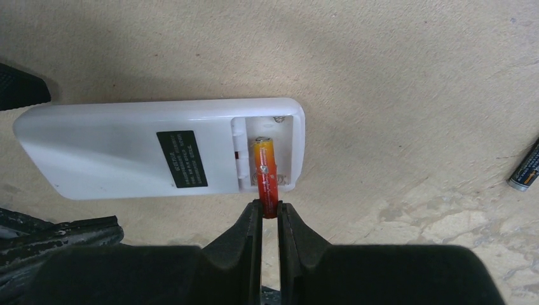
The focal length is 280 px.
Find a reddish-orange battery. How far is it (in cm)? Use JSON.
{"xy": [264, 157], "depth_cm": 14.0}
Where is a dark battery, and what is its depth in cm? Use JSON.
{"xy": [521, 180], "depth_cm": 16.6}
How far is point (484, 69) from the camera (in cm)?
14.0
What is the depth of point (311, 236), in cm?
9.2
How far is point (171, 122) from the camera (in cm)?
12.8
